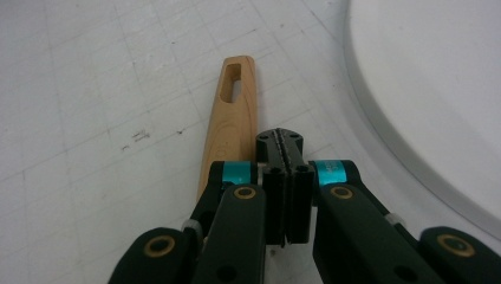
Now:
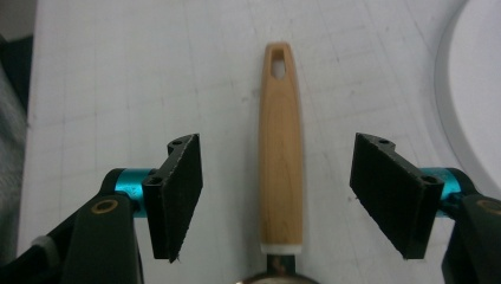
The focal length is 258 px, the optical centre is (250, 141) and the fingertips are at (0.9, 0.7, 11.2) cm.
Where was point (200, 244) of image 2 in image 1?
out of view
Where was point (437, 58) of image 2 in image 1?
[345, 44]
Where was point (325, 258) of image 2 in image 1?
out of view
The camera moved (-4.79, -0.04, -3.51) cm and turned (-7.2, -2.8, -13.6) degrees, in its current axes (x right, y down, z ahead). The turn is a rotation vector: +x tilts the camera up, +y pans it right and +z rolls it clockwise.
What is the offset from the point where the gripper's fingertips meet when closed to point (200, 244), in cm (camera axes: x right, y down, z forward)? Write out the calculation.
In image 1: out of view, so can't triangulate
Depth by eye ≈ 14.0 cm
Right of the camera = (x - centre x) · depth / focal length = (200 - 250) · 14.0 / 258 = -2.7 cm
Down from the camera = (y - centre y) · depth / focal length = (244 - 141) · 14.0 / 258 = 5.6 cm
Offset = (right, down, depth) - fingertips = (-2.7, 5.6, 14.0) - (0.9, 0.7, 11.2) = (-3.6, 4.9, 2.8) cm
If I closed now, would that point be between the fingertips? no
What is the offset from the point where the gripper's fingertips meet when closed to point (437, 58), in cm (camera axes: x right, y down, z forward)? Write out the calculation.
In image 1: (345, 44)
Lens distortion: small
Without the rotation = (345, 44) rotated by (7.2, 2.8, 13.6) degrees = (391, 32)
Parallax in x = 391 - 437 = -46 px
Pixels from centre = 391 - 250 = 141 px
Depth = (focal length · move right - pixels from centre · move ahead) / parallax = (258 · (-4.79) - 141 · (-3.51)) / (-46) = (-1235.82 - (-494.91)) / (-46) = -740.91 / (-46) = 16.1 cm
Right of the camera ≈ 11.8 cm
Down from the camera ≈ -5.3 cm
Offset = (right, down, depth) - fingertips = (11.8, -5.3, 16.1) - (0.9, 0.7, 11.2) = (10.9, -6.0, 4.9) cm
If I closed now, would that point be between the fingertips? no
